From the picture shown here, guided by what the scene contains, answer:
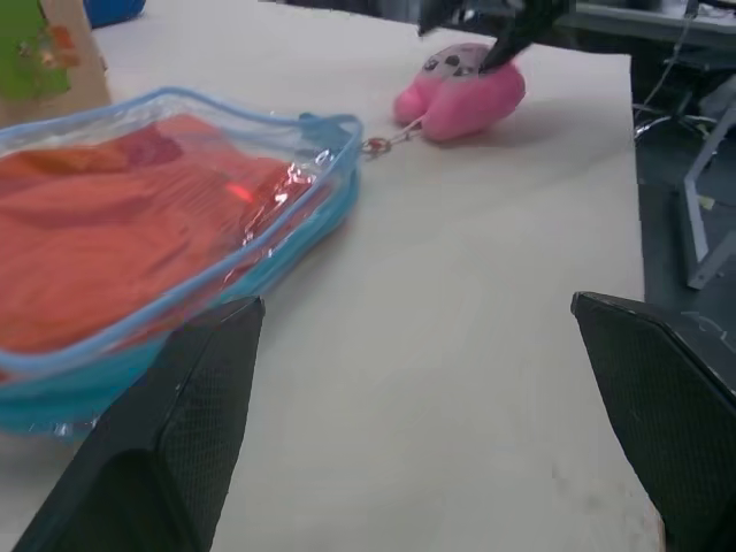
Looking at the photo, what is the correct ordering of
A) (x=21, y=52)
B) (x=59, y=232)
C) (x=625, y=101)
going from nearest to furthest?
(x=59, y=232) < (x=21, y=52) < (x=625, y=101)

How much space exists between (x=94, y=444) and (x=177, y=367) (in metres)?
0.014

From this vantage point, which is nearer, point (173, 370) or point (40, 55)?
point (173, 370)

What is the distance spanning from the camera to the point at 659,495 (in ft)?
0.234

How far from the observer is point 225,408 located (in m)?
0.074

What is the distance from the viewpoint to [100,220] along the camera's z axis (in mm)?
201

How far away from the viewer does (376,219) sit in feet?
0.872

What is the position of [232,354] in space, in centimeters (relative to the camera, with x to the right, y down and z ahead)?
(-2.4, 1.4, 8.0)

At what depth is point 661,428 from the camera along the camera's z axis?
0.072m

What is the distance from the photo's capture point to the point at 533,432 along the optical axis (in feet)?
0.552

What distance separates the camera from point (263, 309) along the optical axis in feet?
0.317

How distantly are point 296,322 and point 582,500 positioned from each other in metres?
0.127

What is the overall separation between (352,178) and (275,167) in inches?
1.77

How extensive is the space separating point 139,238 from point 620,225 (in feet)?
0.907

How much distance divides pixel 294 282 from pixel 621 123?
0.365 metres

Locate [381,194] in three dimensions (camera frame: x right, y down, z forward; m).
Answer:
(0.008, -0.053, 0.287)

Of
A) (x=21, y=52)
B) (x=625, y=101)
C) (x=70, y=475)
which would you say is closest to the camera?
(x=70, y=475)

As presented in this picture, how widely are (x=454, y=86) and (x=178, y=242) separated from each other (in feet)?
0.795

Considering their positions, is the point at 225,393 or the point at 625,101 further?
the point at 625,101

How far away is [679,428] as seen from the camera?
2.68 inches

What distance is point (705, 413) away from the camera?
0.208 feet

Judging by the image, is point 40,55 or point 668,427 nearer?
point 668,427

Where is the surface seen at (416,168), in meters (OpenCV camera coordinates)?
(0.034, -0.077, 0.318)
